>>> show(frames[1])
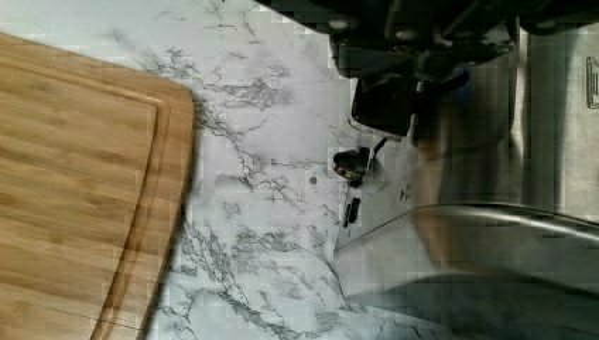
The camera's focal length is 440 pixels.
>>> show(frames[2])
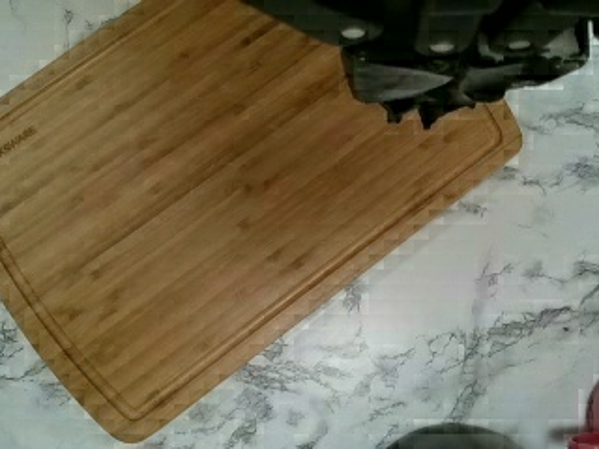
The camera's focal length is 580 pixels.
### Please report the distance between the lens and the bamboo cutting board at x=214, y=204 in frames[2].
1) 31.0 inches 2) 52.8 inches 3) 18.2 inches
3

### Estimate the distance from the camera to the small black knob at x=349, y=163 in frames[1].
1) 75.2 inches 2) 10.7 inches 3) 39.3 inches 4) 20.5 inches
2

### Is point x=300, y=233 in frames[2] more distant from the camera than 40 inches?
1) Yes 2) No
2

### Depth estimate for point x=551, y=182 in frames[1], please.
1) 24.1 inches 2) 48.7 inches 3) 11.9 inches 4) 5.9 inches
4

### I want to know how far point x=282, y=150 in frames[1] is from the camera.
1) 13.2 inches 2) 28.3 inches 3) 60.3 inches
1

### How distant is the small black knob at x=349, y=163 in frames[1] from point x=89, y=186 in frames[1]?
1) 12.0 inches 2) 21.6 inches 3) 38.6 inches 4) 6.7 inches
4

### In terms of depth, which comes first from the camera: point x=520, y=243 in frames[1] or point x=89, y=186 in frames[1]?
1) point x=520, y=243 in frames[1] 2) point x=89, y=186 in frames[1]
1

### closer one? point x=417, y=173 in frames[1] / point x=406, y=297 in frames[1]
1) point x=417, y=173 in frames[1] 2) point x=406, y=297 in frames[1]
1

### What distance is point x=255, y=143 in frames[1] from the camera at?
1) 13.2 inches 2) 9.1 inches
1

